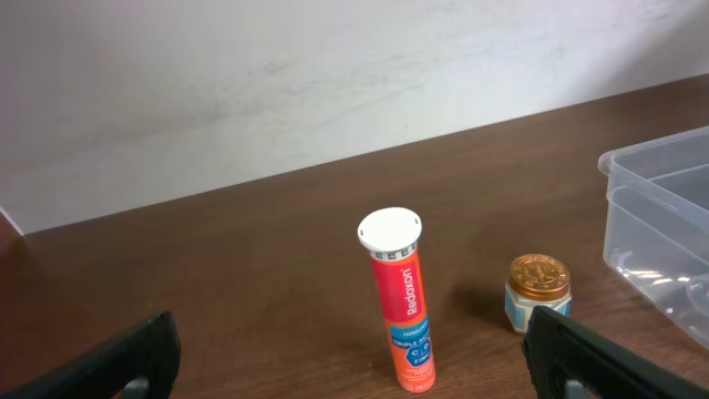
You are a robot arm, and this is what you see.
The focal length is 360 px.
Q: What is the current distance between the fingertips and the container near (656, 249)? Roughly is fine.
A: Around 27 cm to the container near (656, 249).
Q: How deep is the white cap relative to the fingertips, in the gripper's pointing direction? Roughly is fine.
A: About 9 cm along the axis.
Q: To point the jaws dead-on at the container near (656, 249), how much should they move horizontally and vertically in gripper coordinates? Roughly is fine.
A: Move 21 cm right and 7 cm down.
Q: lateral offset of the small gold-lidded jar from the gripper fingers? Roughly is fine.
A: 12 cm right, roughly.
